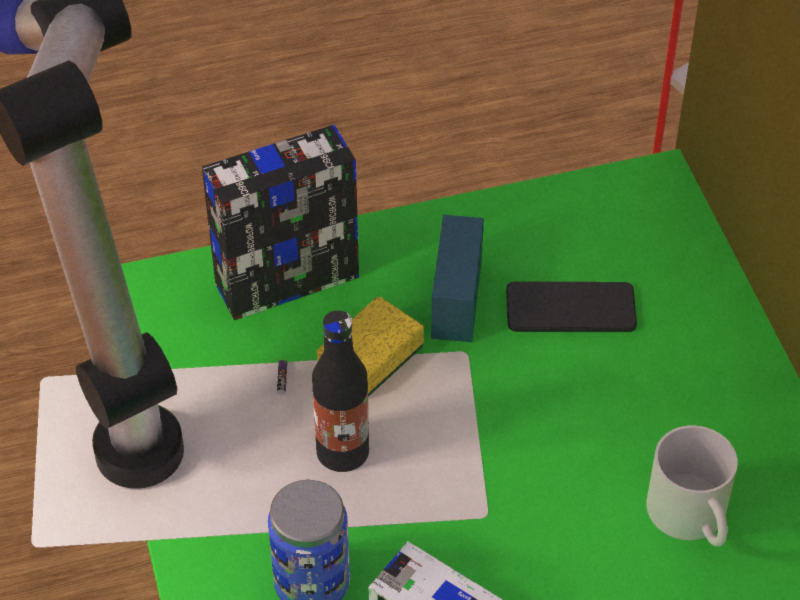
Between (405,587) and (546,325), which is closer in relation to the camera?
(405,587)

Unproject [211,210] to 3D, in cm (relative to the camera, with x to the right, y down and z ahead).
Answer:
(-21.6, -10.3, 217.8)

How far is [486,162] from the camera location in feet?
11.404

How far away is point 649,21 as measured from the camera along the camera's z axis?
3.720 metres

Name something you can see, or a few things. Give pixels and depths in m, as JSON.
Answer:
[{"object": "jar", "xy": [309, 542], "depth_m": 1.910}, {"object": "sponge", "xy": [383, 340], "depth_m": 2.200}]

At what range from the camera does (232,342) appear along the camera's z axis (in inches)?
88.57

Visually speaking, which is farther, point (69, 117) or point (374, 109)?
point (374, 109)

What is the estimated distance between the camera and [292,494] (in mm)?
1943

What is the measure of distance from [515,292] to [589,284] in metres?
0.091

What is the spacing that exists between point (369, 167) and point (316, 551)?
1.625 m

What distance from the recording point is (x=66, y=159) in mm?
1838

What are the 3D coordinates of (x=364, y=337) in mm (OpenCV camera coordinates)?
(-41, 44, 2203)

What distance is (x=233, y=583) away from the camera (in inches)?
80.24

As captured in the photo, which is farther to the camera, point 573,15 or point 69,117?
point 573,15

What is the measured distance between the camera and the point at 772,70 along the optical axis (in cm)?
209.9

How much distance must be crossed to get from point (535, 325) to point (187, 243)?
1.226m

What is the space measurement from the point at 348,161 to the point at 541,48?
158.9 centimetres

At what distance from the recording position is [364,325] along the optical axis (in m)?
2.215
